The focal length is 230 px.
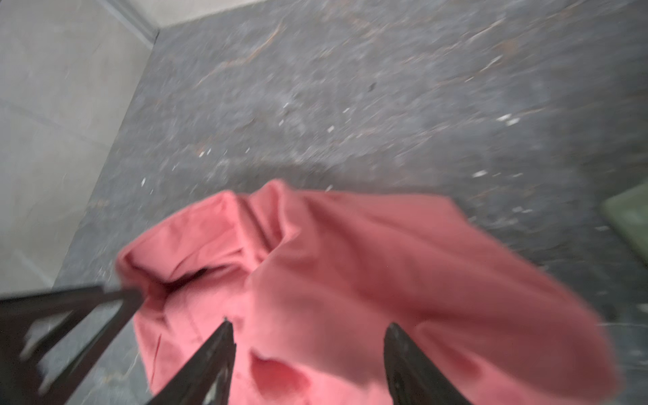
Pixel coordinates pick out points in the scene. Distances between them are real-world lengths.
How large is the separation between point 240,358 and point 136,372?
0.768 feet

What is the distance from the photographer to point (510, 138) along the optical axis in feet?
0.642

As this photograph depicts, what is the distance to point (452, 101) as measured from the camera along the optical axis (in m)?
0.223

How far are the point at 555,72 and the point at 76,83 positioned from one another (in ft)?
2.452

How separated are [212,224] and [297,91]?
0.196 metres

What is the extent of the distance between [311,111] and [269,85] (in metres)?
0.088

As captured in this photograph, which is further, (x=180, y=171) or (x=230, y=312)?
(x=180, y=171)

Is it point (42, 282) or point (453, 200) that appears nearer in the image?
point (453, 200)

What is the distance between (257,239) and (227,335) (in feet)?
0.378

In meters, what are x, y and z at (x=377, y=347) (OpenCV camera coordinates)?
(0.041, 0.083, 0.139)

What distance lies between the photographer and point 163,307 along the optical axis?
0.218m

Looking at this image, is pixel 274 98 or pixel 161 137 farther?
pixel 161 137

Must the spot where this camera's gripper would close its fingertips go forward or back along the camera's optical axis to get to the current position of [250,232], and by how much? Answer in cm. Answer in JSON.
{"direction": "forward", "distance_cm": 10.0}

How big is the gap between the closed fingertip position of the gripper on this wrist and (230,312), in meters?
0.126

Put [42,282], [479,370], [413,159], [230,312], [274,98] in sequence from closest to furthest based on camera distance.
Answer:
[479,370]
[230,312]
[413,159]
[274,98]
[42,282]

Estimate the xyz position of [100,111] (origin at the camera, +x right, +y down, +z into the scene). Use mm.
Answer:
(-465, -188, 502)

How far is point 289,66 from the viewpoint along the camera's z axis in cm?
32.1

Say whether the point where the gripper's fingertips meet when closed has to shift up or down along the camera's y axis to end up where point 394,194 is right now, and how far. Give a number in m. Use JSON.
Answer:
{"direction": "up", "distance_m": 0.057}

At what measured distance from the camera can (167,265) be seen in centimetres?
21.6

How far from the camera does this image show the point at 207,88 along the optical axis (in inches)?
15.04

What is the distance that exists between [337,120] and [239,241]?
0.548 ft

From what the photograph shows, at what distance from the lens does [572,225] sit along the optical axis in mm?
167

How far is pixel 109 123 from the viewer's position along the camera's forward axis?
0.518 meters

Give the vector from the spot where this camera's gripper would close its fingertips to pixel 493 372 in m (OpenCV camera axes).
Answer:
(0.106, 0.040, 0.035)

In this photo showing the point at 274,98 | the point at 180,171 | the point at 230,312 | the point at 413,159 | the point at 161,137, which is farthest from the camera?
the point at 161,137

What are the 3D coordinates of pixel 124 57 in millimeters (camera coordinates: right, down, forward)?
(-432, -314, 526)

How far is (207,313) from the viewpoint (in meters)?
0.201
